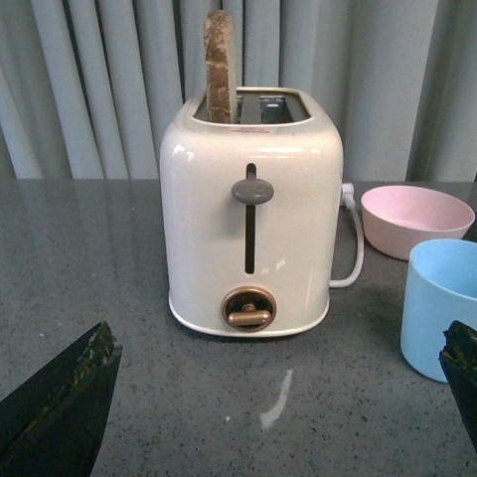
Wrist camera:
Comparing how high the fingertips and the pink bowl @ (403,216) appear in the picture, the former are lower.
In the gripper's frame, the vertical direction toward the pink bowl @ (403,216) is down.
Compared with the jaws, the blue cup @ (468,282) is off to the right.
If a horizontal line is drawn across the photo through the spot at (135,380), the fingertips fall above it.
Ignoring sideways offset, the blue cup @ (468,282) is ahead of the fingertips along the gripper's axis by 16.6cm.
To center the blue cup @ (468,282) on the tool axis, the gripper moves 16.7cm to the right and 10.5cm down.
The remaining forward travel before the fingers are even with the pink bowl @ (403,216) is 36.2cm.
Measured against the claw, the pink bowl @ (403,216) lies right.
